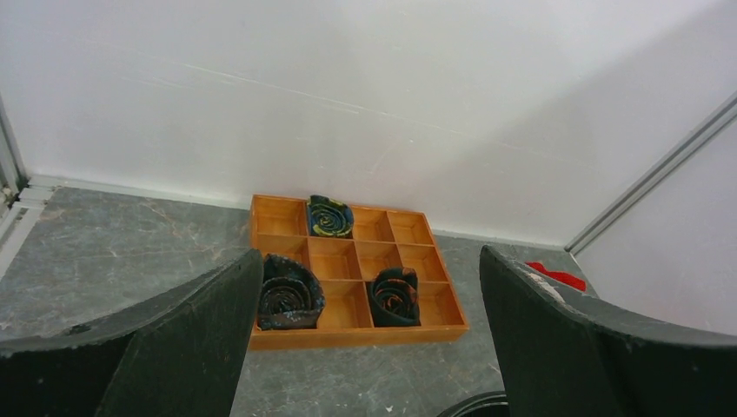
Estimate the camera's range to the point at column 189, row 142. Looking through the camera, the point at column 189, row 142 is about 59.8 centimetres away.
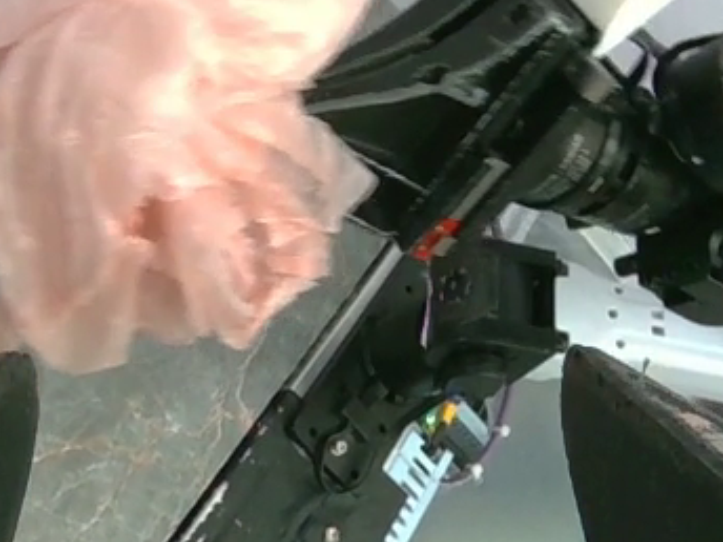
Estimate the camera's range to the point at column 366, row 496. Looking through the camera, the point at column 366, row 496 is about 59.3 centimetres away.
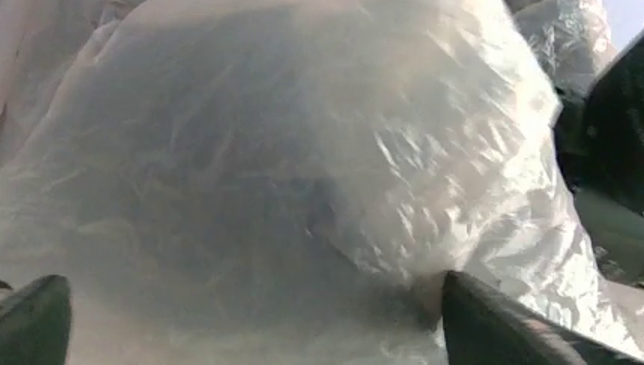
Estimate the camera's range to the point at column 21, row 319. Looking through the camera, the point at column 21, row 319 is about 11.0 centimetres away.
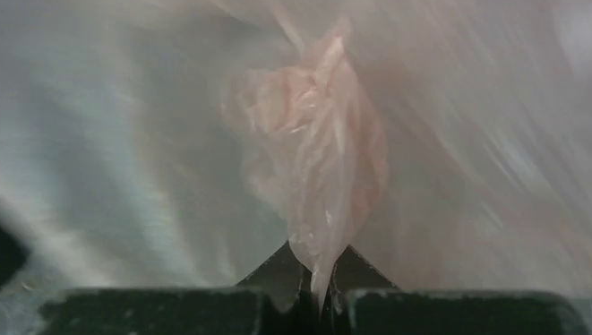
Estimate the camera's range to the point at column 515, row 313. Looking through the camera, the point at column 515, row 313 is about 3.0 centimetres away.
